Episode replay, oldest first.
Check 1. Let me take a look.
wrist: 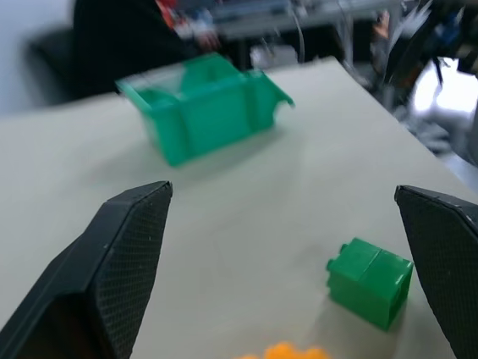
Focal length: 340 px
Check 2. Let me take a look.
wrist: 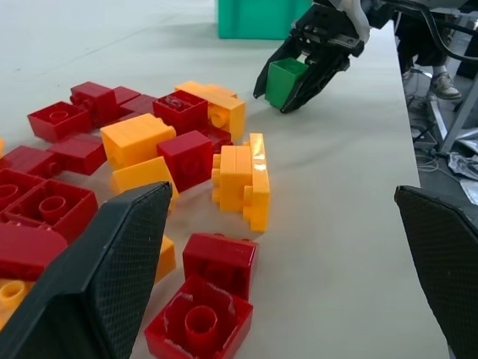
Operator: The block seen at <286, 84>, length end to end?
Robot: 47 mm
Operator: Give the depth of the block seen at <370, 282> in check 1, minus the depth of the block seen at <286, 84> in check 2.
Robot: -127 mm
